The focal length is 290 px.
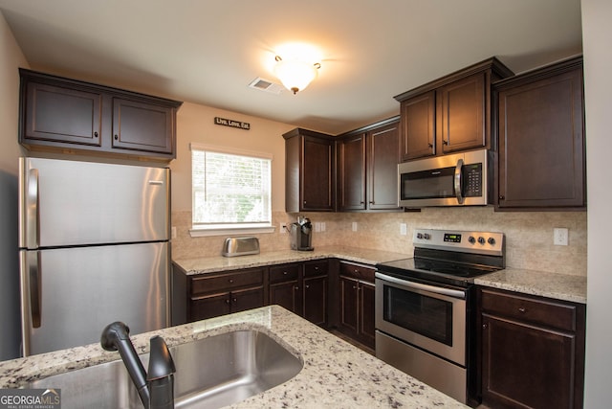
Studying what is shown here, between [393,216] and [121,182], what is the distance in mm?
2654

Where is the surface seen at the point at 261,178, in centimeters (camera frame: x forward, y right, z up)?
(346, -52, 30)

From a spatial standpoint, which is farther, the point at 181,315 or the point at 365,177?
the point at 365,177

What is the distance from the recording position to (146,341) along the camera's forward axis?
101 centimetres

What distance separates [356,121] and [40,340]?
3.48 metres

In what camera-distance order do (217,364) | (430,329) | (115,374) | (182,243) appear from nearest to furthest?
(115,374) < (217,364) < (430,329) < (182,243)

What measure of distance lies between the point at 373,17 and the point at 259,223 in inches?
92.4

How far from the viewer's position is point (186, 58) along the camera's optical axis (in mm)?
2141

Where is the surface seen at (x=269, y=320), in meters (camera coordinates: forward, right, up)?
(1.19, -0.15, -0.47)

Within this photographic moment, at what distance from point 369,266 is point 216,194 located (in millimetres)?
1740

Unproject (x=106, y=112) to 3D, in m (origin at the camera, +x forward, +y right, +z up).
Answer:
(2.26, -1.53, 0.70)

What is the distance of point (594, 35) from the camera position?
4.70 ft

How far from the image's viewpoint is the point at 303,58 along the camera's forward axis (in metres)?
2.14

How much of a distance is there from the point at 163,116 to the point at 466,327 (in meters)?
2.83

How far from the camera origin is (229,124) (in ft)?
10.5

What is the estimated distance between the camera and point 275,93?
2.75 meters

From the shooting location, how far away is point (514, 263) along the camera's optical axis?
7.80 feet

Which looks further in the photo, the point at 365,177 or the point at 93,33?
the point at 365,177

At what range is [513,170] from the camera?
2086 millimetres

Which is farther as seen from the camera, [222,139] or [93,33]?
[222,139]

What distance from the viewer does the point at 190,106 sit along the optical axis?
2.98 metres

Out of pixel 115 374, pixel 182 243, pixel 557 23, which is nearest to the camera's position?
pixel 115 374

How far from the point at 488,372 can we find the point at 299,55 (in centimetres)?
253
